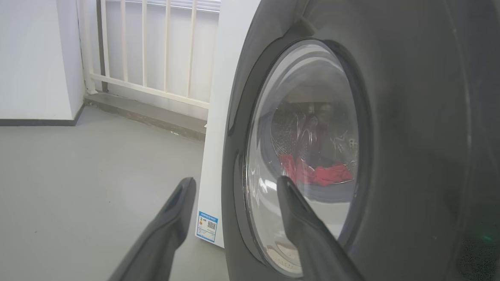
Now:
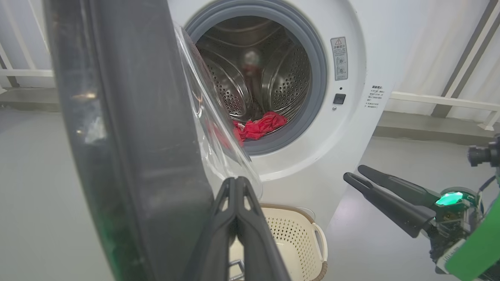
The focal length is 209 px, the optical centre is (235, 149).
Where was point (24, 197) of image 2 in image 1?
[83, 184]
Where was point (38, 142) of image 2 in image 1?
[108, 141]
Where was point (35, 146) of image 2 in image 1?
[104, 143]
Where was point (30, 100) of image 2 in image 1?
[113, 105]
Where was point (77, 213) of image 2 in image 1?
[123, 212]
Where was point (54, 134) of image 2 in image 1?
[123, 137]
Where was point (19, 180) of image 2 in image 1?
[84, 168]
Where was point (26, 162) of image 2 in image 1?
[94, 155]
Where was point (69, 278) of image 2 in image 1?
[99, 275]
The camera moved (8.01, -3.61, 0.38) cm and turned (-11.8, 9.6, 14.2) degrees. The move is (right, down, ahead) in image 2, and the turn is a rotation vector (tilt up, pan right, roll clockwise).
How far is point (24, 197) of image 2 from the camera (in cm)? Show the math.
Match in image 1: (83, 184)
Lens distortion: too large to triangulate
Depth by eye ≈ 77.3 cm
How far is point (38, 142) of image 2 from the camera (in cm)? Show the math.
Match in image 1: (108, 141)
Lens distortion: too large to triangulate
Depth by eye ≈ 106.6 cm
